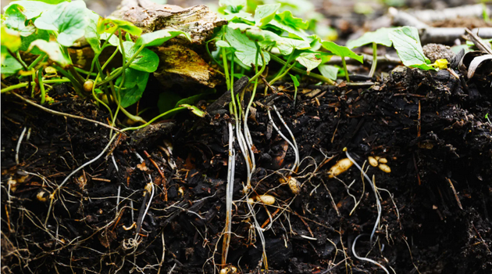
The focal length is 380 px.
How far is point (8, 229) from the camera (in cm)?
15.5
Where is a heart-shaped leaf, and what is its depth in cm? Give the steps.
Position in the image: (372, 38)
Edge pixels: (347, 45), (393, 30)
Span in pixels = sqrt((393 - 347)^2 + (45 - 30)^2) = 48 px
True span ≈ 2.8 cm
Distance = focal length * true span / span in pixels = 380 * 2.8 / 48 = 22.2 cm
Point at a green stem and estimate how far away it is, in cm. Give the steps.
Position in the image: (304, 71)
Edge pixels: (270, 57), (336, 84)
Span in pixels = sqrt((336 - 270)^2 + (84 - 57)^2) = 71 px
True span ≈ 4.0 cm
Distance = focal length * true span / span in pixels = 380 * 4.0 / 71 = 21.4 cm
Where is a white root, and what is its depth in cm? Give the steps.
Position in the image: (228, 196)
Edge pixels: (223, 264), (231, 124)
Span in pixels = sqrt((231 - 223)^2 + (264 - 124)^2) = 140 px
True span ≈ 6.6 cm
Distance = focal length * true span / span in pixels = 380 * 6.6 / 140 = 17.9 cm
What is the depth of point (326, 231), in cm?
19.1
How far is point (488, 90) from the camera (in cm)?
18.8
